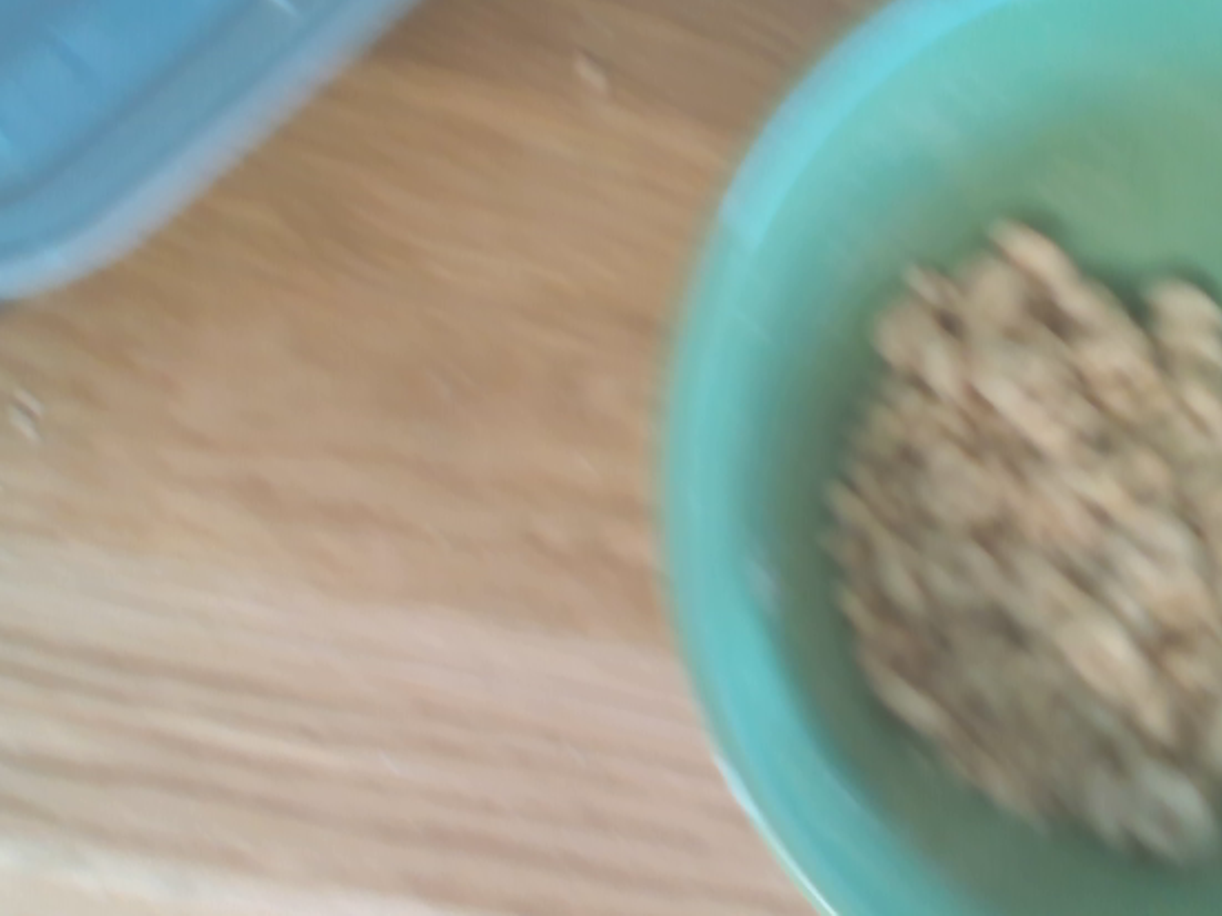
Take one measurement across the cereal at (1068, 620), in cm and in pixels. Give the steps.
Real size ≈ 10.2 cm
Endpoints: (1015, 812), (1162, 282)
Size in the image = √((1162 − 1015)² + (812 − 282)²) = 550 px
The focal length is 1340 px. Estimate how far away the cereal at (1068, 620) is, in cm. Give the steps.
Depth = focal length × real size ÷ size in the image = 1340 × 10.2 ÷ 550 = 24.9 cm
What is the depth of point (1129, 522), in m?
0.249
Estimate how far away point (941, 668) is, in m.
0.244
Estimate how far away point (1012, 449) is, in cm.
24.9
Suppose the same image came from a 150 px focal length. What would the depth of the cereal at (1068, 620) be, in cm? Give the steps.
Depth = focal length × real size ÷ size in the image = 150 × 10.2 ÷ 550 = 2.8 cm
